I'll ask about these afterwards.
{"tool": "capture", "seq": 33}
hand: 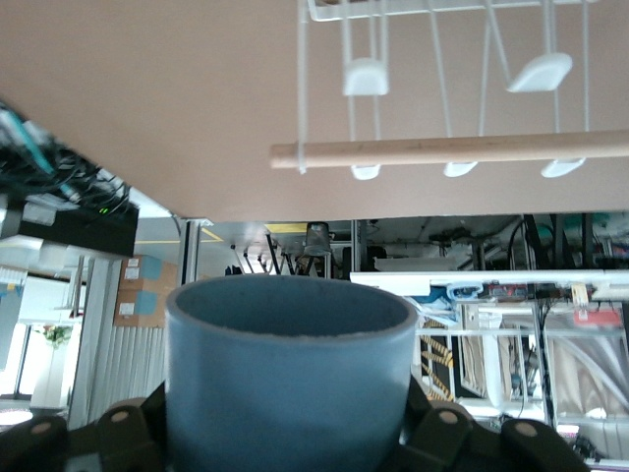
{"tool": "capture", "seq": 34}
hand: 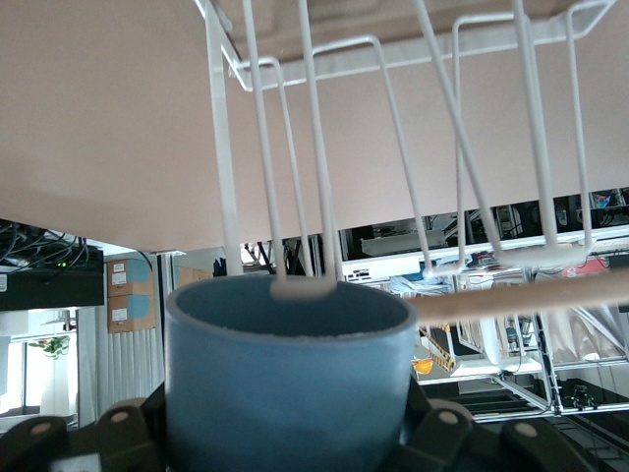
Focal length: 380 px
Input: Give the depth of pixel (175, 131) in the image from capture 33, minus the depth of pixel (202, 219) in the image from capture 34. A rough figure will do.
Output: -4 in.
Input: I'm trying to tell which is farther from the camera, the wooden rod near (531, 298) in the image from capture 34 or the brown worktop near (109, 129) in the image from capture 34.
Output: The brown worktop.
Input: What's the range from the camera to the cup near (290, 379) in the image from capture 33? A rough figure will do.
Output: About 3 in.
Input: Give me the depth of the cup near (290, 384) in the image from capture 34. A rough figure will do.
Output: About 3 in.
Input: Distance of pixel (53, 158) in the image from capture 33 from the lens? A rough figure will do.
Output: About 23 in.
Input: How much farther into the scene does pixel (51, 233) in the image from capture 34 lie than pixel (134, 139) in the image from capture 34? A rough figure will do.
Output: About 11 in.
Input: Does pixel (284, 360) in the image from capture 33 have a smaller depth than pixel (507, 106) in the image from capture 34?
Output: Yes.
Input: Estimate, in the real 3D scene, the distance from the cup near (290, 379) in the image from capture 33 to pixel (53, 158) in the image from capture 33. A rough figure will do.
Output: About 26 in.
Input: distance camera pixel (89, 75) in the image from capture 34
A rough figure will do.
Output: About 10 in.
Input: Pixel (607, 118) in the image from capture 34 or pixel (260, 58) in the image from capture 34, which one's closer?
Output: Pixel (260, 58) in the image from capture 34.
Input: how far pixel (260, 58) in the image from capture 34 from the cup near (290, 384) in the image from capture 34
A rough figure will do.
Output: About 9 in.
